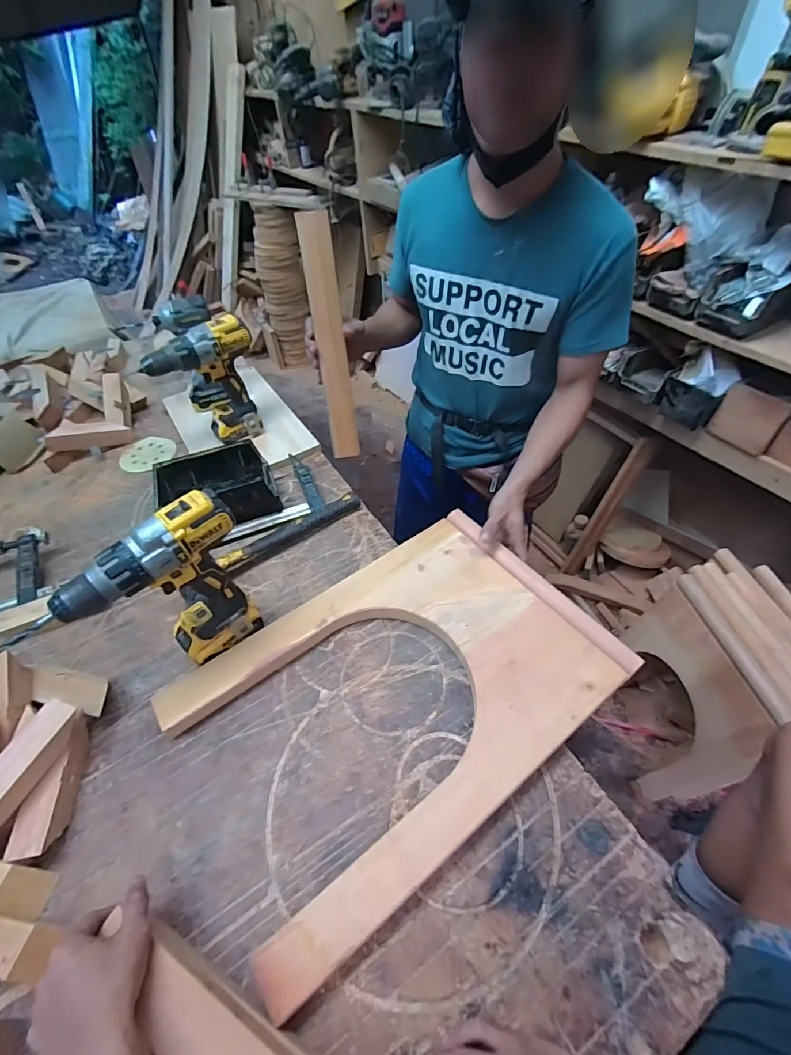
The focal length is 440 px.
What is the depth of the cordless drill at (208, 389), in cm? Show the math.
Endpoints: (224, 313), (224, 443)
Physical size ≈ 26.7 cm
Size in pixels = 443 - 313 = 130 px
Depth = focal length × physical size / size in pixels = 440 × 26.7 / 130 = 90.4 cm
